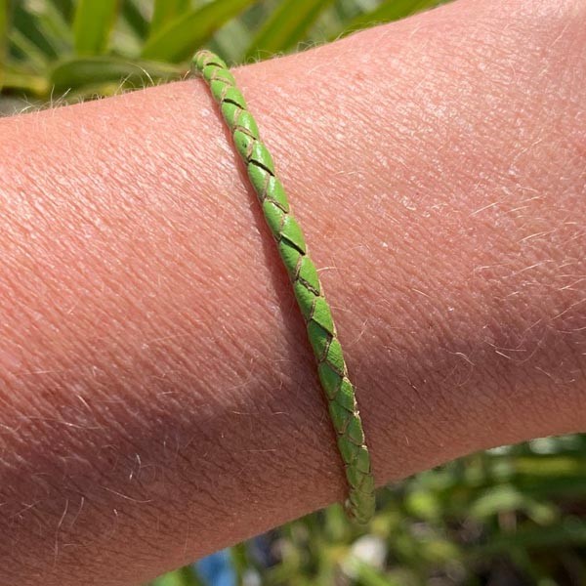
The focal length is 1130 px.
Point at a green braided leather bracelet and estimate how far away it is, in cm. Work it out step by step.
Pixel: (301, 281)
Endpoints: (207, 51), (371, 516)
Span in the image = √((371 - 207)² + (516 - 51)²) = 493 px
Physical span ≈ 6.2 cm
Depth = focal length × physical span / span in the image = 1130 × 6.2 / 493 = 14.2 cm
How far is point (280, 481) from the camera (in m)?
0.147
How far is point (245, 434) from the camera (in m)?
0.142
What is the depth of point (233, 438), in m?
0.142
